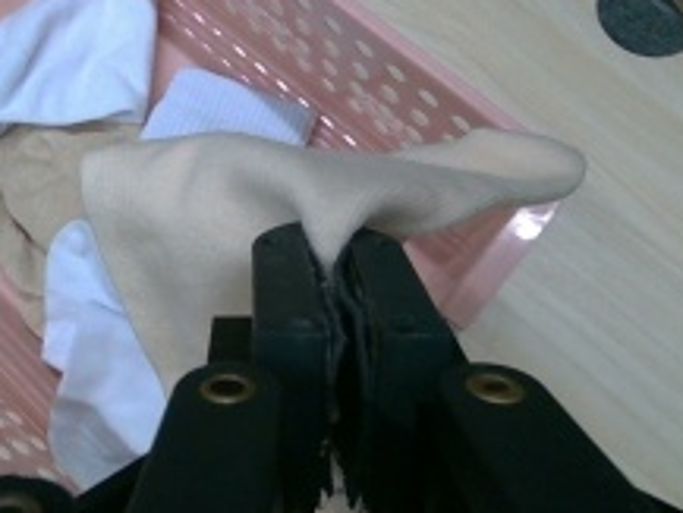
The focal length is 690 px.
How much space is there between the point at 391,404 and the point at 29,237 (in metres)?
0.25

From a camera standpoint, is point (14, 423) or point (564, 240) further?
point (564, 240)

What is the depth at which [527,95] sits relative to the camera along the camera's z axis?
32.5 centimetres

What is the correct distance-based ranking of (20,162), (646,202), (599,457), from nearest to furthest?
(599,457) < (20,162) < (646,202)

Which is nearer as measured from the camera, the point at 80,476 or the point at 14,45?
the point at 80,476

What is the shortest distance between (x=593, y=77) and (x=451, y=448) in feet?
0.97

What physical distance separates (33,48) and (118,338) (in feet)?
0.46

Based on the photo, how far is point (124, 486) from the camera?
0.220 ft

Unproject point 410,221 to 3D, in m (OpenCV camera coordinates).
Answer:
(0.012, -0.006, 0.127)

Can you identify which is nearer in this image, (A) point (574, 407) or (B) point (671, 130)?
(A) point (574, 407)

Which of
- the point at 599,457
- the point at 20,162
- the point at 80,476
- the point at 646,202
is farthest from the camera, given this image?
the point at 646,202

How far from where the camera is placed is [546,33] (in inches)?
13.07

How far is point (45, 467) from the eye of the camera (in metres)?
0.26

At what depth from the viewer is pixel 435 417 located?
0.242ft

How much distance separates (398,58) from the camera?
0.24 meters

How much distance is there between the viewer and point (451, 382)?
0.244ft

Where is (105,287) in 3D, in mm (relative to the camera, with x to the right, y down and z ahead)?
(-99, 13, 277)

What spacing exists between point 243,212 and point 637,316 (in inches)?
9.21

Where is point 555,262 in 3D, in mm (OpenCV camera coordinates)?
(92, 3, 311)

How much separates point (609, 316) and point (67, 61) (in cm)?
26.7

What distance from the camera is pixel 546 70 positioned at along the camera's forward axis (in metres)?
0.33

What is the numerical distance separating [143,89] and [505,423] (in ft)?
0.89

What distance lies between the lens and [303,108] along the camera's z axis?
1.013 ft
